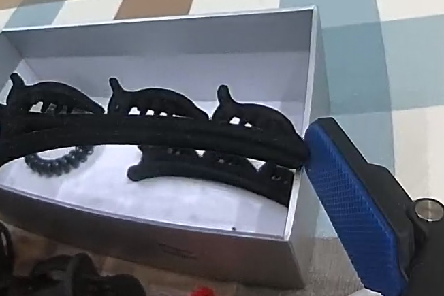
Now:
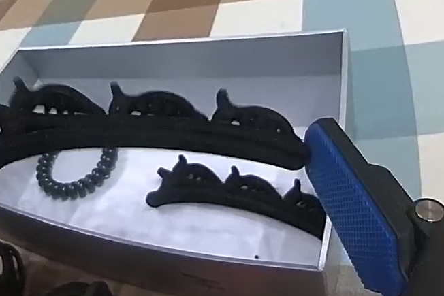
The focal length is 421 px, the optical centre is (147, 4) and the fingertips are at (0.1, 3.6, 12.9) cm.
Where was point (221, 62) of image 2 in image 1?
[200, 39]
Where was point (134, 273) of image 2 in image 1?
[115, 244]
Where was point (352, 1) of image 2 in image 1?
out of view
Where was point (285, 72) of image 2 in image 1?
[260, 48]
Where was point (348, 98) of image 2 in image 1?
[317, 73]
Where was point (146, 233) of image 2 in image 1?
[128, 205]
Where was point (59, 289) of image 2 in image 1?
[45, 262]
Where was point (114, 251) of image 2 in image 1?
[96, 224]
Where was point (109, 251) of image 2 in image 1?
[93, 224]
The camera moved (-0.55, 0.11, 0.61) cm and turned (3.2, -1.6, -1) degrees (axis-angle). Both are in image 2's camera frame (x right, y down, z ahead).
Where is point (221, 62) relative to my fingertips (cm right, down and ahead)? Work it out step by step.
In image 1: (200, 39)
Lens distortion: small
With the camera's turn undone = (200, 39) rotated by (-3.2, 1.6, 1) degrees = (212, 64)
Parallax in x = 212 − 221 = -9 px, too small to triangulate
Depth ≈ 18.5 cm
Right of the camera = (x − centre x) × depth ÷ focal length = (221 − 147) × 18.5 ÷ 421 = 3.3 cm
Down from the camera = (y − centre y) × depth ÷ focal length = (62 − 4) × 18.5 ÷ 421 = 2.5 cm
From the fingertips = (right, down, depth) − fingertips = (3.3, 2.5, 18.5) − (0.1, 3.6, 12.9) = (3.2, -1.1, 5.6) cm
Between the fingers? no
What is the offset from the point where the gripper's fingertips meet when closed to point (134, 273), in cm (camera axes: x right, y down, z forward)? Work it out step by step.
In image 1: (115, 244)
Lens distortion: too large to triangulate
Depth ≈ 13.6 cm
Right of the camera ≈ -0.5 cm
Down from the camera ≈ 10.2 cm
From the fingertips = (right, down, depth) − fingertips = (-0.5, 10.2, 13.6) − (0.1, 3.6, 12.9) = (-0.6, 6.6, 0.7) cm
Between the fingers? no
